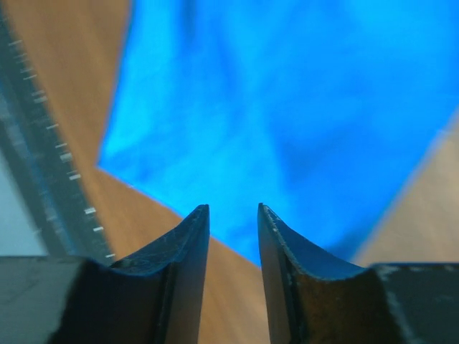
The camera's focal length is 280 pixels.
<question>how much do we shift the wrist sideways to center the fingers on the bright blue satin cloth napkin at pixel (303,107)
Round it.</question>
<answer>5 centimetres to the right</answer>
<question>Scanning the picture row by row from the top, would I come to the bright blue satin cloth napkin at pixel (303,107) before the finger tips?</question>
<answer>yes</answer>
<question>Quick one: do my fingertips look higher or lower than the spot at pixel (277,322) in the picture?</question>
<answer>higher</answer>
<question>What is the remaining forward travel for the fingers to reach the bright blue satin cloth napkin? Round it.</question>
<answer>9 centimetres</answer>
